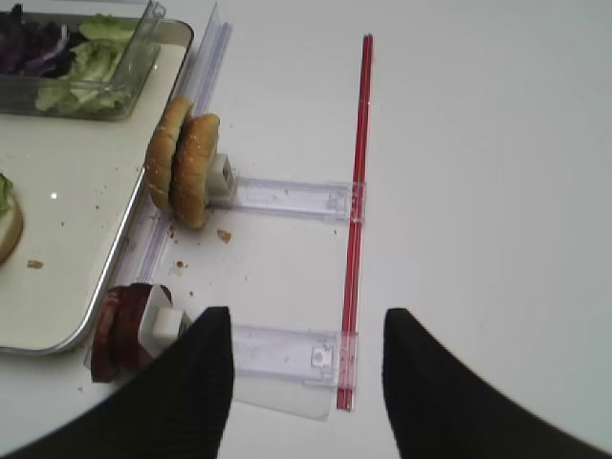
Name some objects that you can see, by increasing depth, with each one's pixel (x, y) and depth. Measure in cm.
1. dark red round slice: [129, 355]; 29.0 cm
2. dark red round slice: [104, 368]; 29.2 cm
3. red stick: [344, 397]; 32.1 cm
4. brown bread bun: [162, 148]; 33.2 cm
5. brown bread bun: [197, 148]; 34.2 cm
6. sandwich: [182, 148]; 34.3 cm
7. sandwich: [10, 213]; 38.6 cm
8. green lettuce: [6, 185]; 39.6 cm
9. beige tray: [76, 183]; 42.0 cm
10. clear plastic container: [116, 98]; 44.5 cm
11. purple lettuce: [28, 49]; 47.0 cm
12. green lettuce: [96, 60]; 47.2 cm
13. green lettuce: [99, 26]; 50.0 cm

